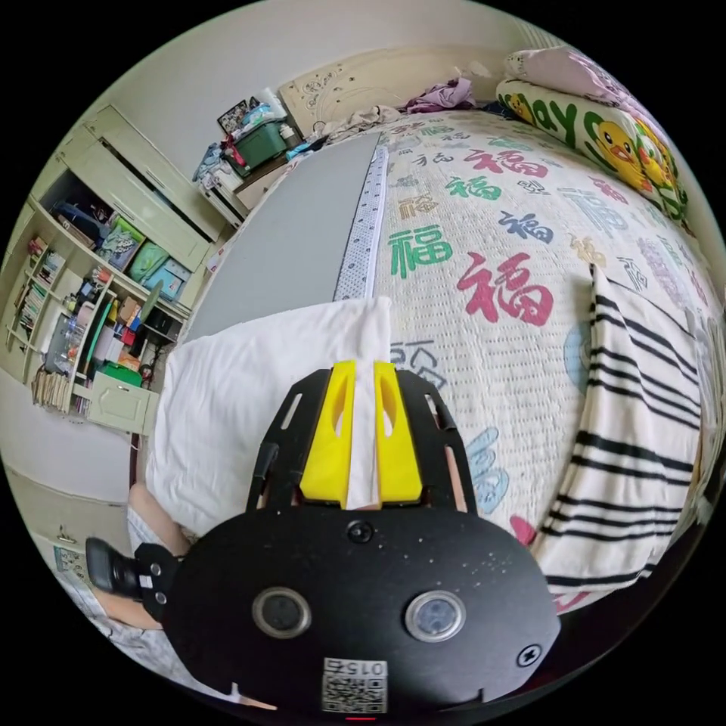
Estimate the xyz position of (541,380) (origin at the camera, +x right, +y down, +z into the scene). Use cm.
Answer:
(17.4, 1.0, 16.9)

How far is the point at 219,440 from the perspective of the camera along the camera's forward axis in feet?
0.821

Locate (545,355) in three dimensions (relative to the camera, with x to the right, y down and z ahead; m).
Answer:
(0.184, -0.015, 0.172)

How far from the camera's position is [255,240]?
1.566ft

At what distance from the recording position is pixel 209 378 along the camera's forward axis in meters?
0.274

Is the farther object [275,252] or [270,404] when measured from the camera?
[275,252]

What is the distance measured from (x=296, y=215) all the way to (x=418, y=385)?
1.863 feet

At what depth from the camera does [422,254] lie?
27.0 centimetres

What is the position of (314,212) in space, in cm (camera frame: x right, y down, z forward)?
(-12.2, -36.8, 41.4)

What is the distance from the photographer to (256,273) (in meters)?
0.394

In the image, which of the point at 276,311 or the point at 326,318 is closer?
the point at 326,318

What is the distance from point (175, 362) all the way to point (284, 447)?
20.27 inches

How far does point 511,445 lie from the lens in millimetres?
163

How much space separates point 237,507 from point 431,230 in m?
0.479

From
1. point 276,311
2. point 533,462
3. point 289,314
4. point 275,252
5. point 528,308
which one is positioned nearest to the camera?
point 533,462

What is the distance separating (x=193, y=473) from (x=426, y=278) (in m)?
0.459

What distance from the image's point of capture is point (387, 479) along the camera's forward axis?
0.206 feet

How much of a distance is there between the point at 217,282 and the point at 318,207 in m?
0.333

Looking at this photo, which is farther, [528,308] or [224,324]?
[224,324]

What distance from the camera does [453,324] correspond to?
0.220 metres

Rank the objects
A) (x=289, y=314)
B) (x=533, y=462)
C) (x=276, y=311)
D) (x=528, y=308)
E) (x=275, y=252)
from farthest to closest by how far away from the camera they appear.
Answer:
(x=275, y=252)
(x=276, y=311)
(x=289, y=314)
(x=528, y=308)
(x=533, y=462)

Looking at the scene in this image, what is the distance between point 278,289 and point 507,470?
16.06 inches

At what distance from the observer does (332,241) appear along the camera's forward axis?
1.112 ft
